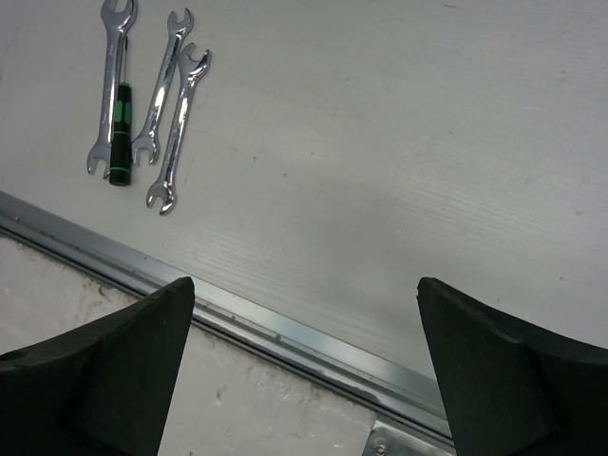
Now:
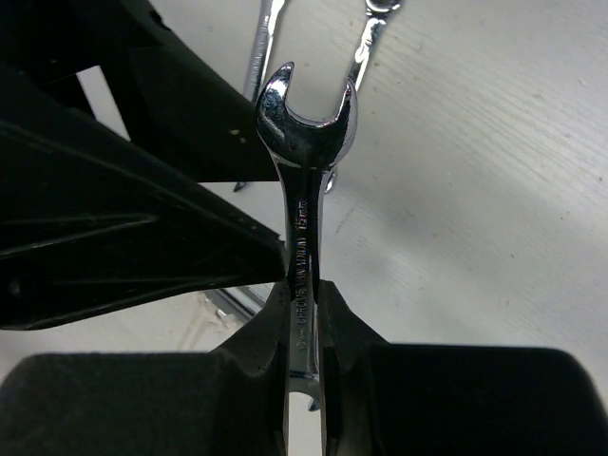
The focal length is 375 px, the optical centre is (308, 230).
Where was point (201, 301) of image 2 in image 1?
[86, 285]
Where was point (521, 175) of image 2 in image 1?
[298, 93]
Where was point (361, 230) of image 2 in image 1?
[202, 174]
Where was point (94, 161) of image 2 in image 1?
out of view
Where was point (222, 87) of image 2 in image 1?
moved
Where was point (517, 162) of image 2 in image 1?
[293, 86]
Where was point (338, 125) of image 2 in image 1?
moved
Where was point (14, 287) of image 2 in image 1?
out of view
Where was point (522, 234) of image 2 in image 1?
[312, 134]
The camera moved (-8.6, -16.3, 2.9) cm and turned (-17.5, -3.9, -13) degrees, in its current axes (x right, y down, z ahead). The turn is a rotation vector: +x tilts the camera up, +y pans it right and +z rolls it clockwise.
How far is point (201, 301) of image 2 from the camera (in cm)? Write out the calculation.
Same point in image 1: (86, 285)
Lens distortion: small
With the camera's turn undone = (86, 285) rotated by (17.5, 3.9, 13) degrees = (121, 122)
Disparity in y = 122 − 301 = -179 px
Pixels from centre = 122 − 230 = -108 px
Depth = (focal length × move down − pixels from centre × move ahead) ÷ disparity = (375 × (-16.3) − (-108) × 2.9) ÷ (-179) = (-6112.5 − (-313.2)) ÷ (-179) = -5799.3 ÷ (-179) = 32.4 cm
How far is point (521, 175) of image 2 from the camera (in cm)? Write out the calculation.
Same point in image 1: (298, 93)
Lens distortion: small
With the camera's turn undone = (298, 93) rotated by (17.5, 3.9, 13) degrees = (376, -53)
Disparity in y = -53 − 175 = -228 px
Pixels from centre = -53 − 230 = -283 px
Depth = (focal length × move down − pixels from centre × move ahead) ÷ disparity = (375 × (-16.3) − (-283) × 2.9) ÷ (-228) = (-6112.5 − (-820.7)) ÷ (-228) = -5291.8 ÷ (-228) = 23.2 cm
